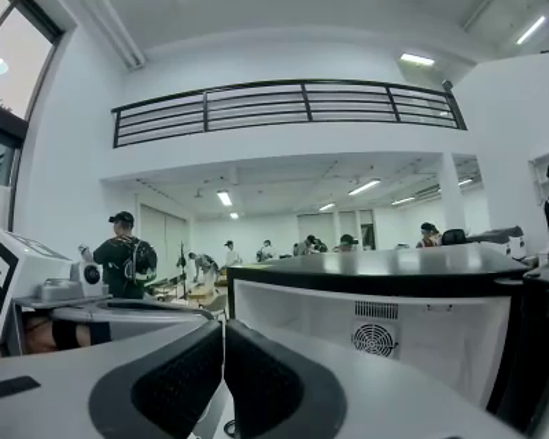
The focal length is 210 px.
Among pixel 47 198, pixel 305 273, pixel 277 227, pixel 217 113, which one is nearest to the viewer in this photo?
pixel 305 273

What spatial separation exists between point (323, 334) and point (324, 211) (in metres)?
5.132

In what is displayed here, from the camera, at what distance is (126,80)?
108.24 inches

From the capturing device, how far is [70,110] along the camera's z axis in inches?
66.40

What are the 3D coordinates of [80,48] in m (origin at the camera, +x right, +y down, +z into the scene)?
(-2.567, -2.518, 1.603)

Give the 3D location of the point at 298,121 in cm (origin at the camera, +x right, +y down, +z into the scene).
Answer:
(38.5, -141.2, 291.1)

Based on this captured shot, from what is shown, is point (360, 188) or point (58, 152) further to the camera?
point (360, 188)

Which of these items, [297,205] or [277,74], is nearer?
[277,74]

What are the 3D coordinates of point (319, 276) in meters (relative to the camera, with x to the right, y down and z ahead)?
(0.057, 0.071, 0.262)

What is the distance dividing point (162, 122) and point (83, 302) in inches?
135.92

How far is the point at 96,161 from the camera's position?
2.316 meters

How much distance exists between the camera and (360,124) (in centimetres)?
287.4

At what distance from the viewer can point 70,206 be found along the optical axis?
1.817 m

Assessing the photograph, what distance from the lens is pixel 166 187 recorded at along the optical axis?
12.592 feet

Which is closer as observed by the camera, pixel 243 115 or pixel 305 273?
pixel 305 273

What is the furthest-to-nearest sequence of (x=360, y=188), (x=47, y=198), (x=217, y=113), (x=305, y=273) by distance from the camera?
(x=360, y=188)
(x=217, y=113)
(x=47, y=198)
(x=305, y=273)

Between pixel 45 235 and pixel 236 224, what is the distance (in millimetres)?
4123

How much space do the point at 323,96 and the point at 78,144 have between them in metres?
3.658

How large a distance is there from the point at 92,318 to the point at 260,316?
0.347 metres

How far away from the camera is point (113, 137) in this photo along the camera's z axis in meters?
2.659

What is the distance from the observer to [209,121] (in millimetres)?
2807

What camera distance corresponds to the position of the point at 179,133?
108.43 inches

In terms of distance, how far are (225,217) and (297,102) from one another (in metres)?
3.286
